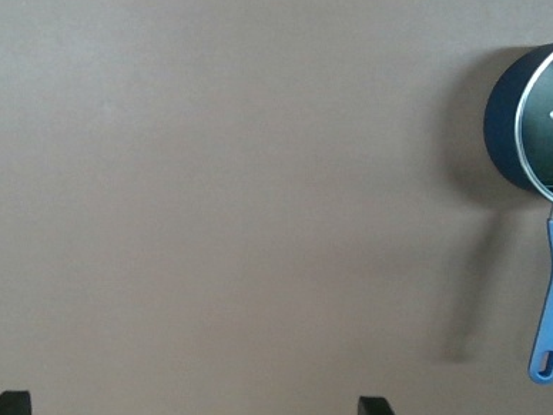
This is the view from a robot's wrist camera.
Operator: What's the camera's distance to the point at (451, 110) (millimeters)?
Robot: 604 millimeters
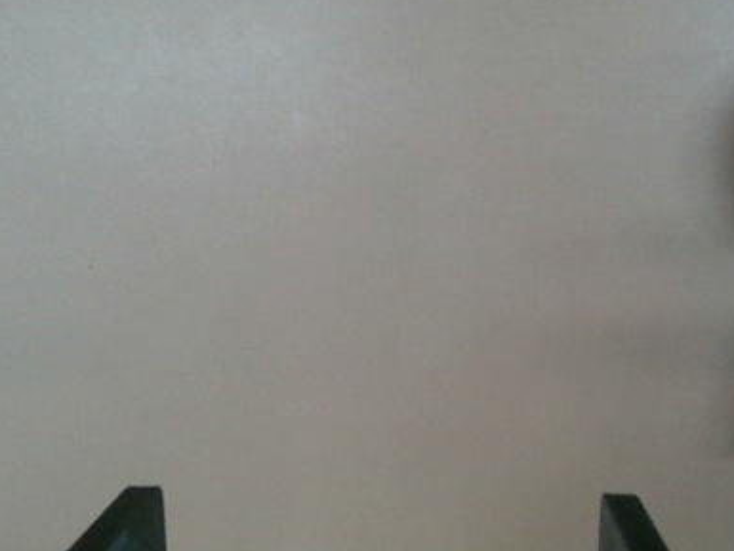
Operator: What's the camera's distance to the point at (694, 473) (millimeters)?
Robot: 637 millimeters
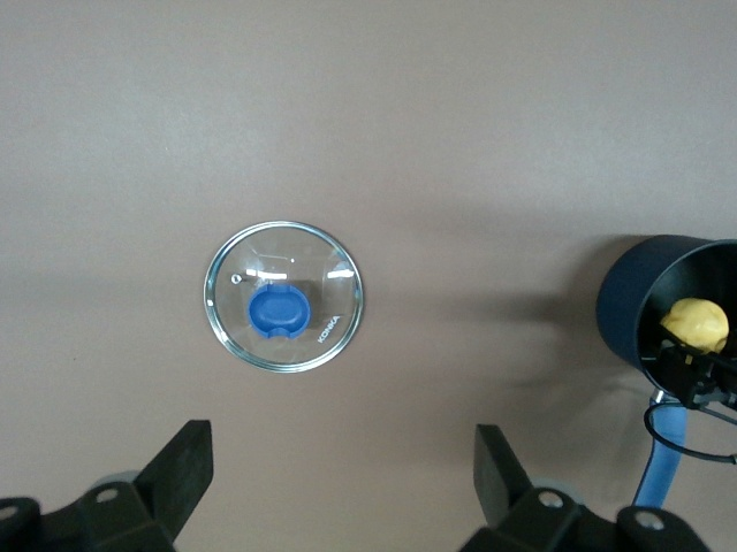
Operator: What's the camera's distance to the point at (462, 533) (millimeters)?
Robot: 577 millimeters
